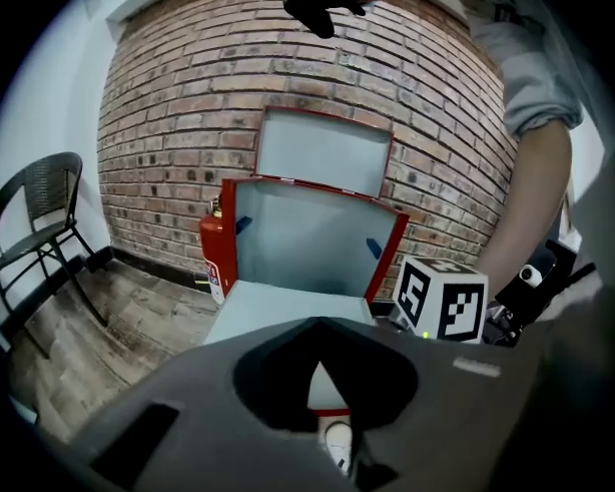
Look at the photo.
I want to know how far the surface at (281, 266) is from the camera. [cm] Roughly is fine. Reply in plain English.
The photo places the surface at (281, 266) at a depth of 51 cm.
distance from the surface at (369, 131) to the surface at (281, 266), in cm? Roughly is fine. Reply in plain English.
The direct distance between the surface at (369, 131) and the surface at (281, 266) works out to 50 cm.
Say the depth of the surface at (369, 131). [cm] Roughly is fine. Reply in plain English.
The depth of the surface at (369, 131) is 35 cm.
